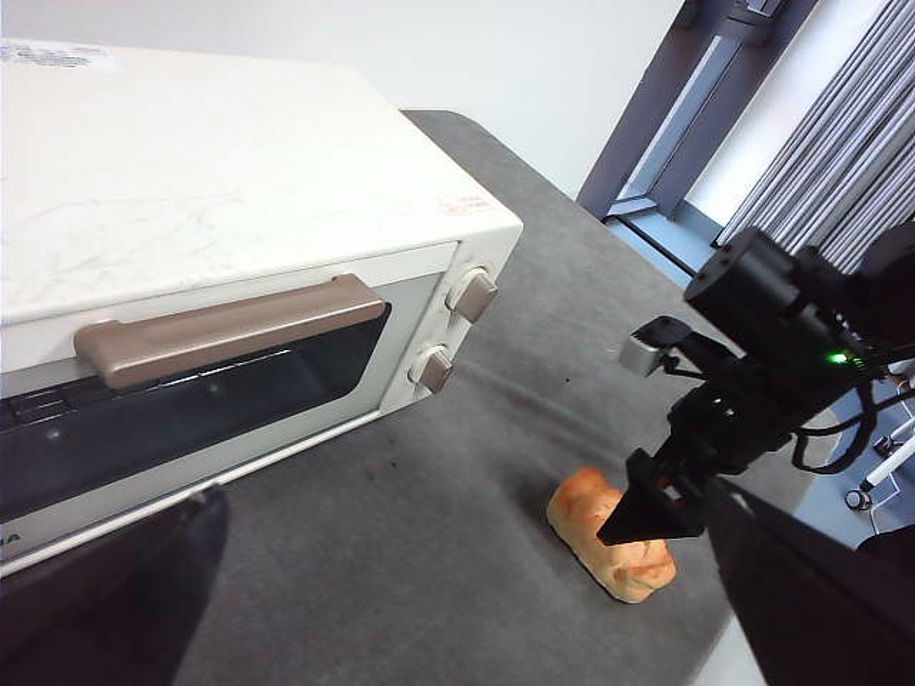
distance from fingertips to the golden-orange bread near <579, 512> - 39.9 cm
